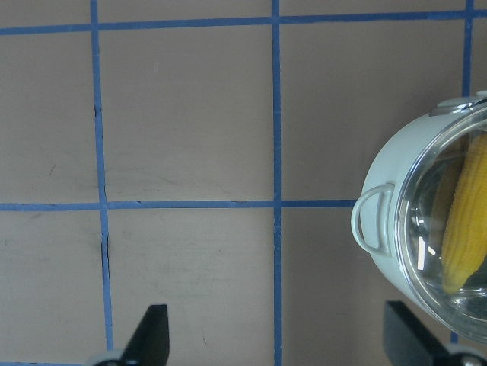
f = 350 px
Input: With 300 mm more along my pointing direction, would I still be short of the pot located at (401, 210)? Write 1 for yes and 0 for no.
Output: 0
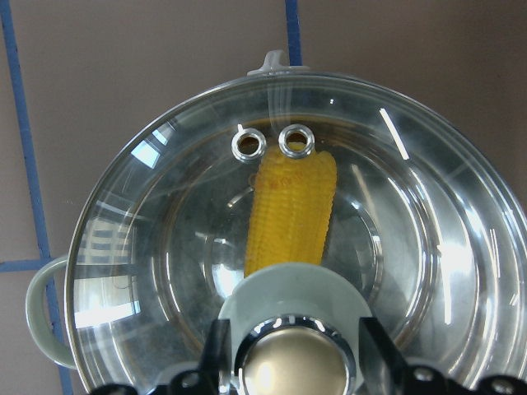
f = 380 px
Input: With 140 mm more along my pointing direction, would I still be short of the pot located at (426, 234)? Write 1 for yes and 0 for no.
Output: 0
